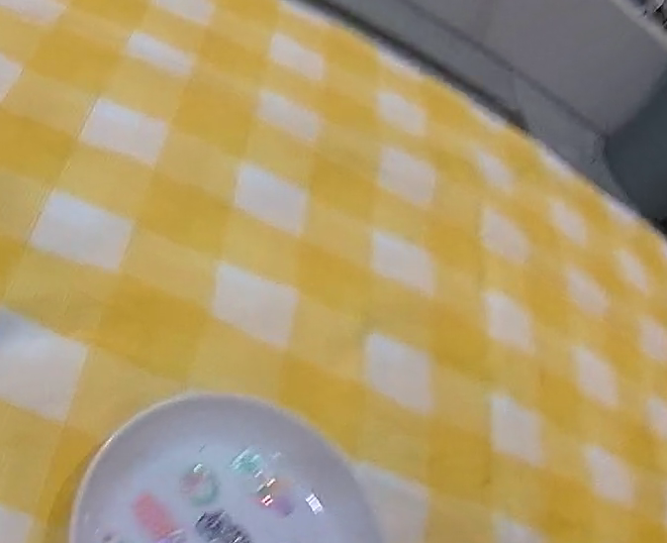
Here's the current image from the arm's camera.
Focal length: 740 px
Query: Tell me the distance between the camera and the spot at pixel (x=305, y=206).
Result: around 30.3 cm
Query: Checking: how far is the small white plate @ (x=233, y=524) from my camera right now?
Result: around 20.2 cm
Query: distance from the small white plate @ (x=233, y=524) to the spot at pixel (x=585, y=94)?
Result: around 166.7 cm
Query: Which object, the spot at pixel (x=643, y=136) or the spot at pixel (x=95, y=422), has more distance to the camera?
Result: the spot at pixel (x=643, y=136)
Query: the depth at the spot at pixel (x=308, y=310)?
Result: around 27.0 cm
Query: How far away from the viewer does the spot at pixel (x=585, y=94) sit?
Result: around 166.1 cm
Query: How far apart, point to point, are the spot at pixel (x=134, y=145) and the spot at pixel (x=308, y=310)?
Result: around 9.0 cm
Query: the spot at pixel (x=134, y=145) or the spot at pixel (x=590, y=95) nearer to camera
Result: the spot at pixel (x=134, y=145)
